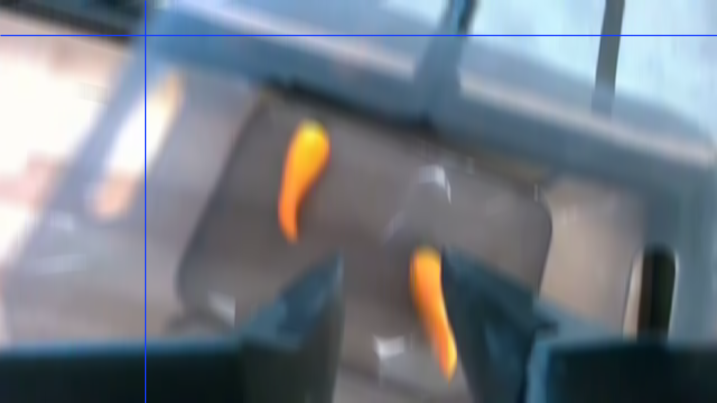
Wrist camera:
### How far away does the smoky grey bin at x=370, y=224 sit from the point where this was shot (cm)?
18.6

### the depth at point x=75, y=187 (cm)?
18.0

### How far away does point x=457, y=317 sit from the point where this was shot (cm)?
9.2

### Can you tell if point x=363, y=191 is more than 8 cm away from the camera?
Yes.

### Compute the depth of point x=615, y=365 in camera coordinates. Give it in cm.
4.3

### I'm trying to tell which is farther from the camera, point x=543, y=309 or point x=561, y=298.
point x=561, y=298

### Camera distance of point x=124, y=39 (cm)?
19.5

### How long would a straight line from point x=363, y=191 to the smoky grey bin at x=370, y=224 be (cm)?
1.7

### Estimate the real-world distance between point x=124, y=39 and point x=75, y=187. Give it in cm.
8.4

